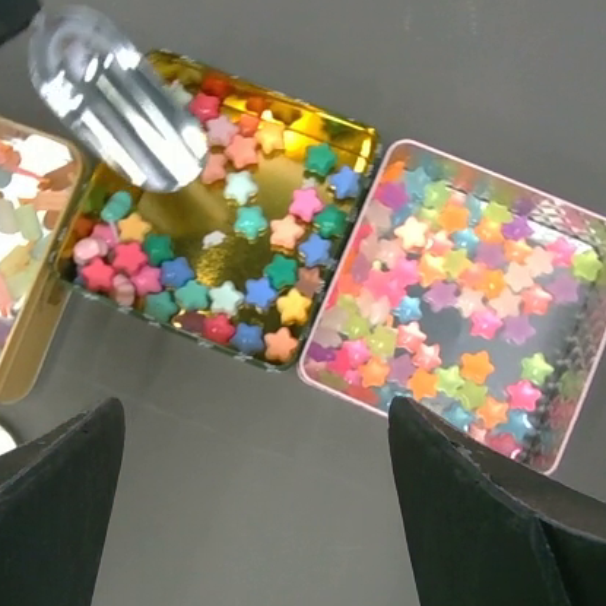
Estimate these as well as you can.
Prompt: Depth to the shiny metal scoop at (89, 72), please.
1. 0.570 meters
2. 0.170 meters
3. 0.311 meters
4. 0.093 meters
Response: 3

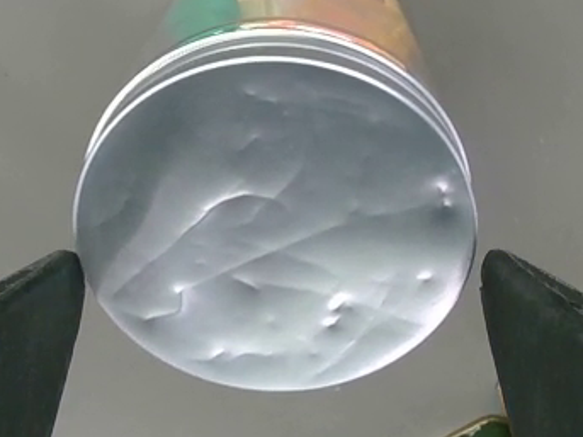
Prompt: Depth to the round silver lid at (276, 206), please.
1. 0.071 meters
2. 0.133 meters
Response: 2

